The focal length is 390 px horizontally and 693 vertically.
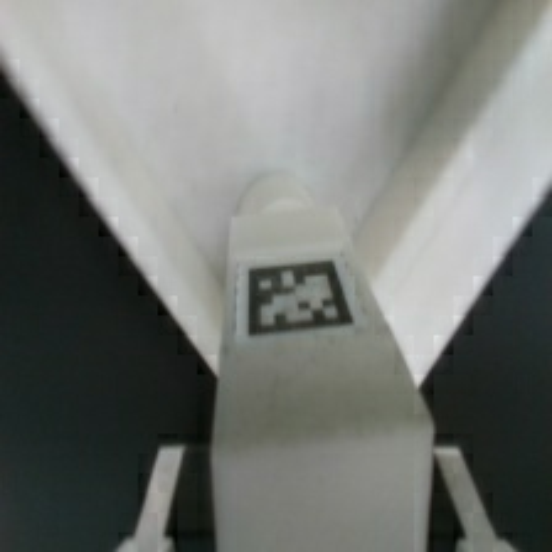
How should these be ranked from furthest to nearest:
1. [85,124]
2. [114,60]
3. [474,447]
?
[474,447]
[114,60]
[85,124]

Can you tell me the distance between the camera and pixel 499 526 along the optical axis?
18.5 cm

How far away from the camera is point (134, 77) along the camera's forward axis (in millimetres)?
127

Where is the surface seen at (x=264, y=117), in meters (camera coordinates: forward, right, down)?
(0.135, -0.005, -0.030)

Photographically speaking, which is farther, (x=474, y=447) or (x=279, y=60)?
(x=474, y=447)

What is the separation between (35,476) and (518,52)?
18.7 centimetres

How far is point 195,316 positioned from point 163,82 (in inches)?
1.82

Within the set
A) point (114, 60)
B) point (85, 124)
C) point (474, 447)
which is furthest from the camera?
point (474, 447)

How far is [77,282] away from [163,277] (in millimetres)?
45

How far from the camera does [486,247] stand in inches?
4.91

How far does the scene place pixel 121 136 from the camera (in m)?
0.127

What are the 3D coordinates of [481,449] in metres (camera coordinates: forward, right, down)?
(0.175, 0.090, 0.045)

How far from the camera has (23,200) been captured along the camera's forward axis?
0.131 m

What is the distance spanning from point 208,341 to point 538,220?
134mm

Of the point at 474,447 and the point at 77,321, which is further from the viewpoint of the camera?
the point at 474,447

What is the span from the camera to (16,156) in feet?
0.420

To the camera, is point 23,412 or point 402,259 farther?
point 23,412

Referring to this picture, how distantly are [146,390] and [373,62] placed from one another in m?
0.108

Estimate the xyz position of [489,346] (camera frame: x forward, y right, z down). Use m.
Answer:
(0.165, 0.088, 0.018)

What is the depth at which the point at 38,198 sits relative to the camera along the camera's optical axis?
0.131m

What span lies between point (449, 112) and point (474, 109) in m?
0.012

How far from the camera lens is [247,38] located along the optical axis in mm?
130

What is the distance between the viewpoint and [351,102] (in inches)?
5.43
